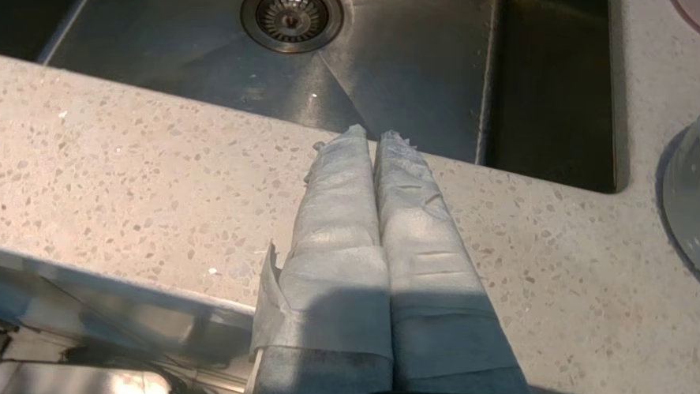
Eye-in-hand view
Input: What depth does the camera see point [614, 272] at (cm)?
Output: approximately 24.5 cm
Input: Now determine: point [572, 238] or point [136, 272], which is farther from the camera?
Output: point [572, 238]
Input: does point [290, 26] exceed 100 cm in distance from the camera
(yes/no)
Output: no
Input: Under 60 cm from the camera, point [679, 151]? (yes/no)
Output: yes
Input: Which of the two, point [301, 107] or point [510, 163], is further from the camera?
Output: point [301, 107]
